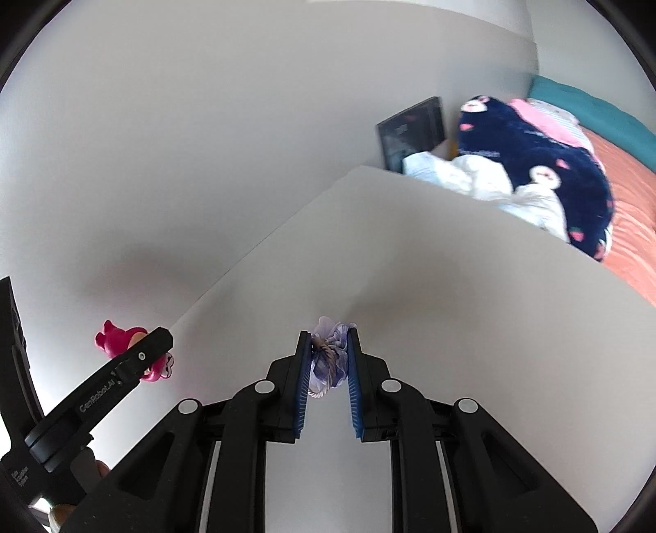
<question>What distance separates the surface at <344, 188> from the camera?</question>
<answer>0.267 m from the camera.</answer>
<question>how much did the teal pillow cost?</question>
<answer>I can't tell the pillow's price from a photo.</answer>
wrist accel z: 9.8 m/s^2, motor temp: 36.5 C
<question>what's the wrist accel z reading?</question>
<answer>Wrist accel z reads 9.8 m/s^2.</answer>
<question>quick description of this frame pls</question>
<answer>A black two-jaw gripper is over a white table with a lilac ruffled item between its jaws, a small pink figure off to the left, and a bed with a navy patterned blanket and a teal pillow in the background.</answer>
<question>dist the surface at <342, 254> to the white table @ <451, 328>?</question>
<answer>Around 0.106 m, point to point.</answer>
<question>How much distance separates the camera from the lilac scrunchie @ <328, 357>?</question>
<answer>The camera is 0.120 m from the lilac scrunchie @ <328, 357>.</answer>
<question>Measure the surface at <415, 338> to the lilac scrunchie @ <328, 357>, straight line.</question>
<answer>Just about 0.060 m.</answer>
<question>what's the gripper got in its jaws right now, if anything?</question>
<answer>It has a small lilac, ruffled fabric item that looks like a scrunchie between its jaws.</answer>
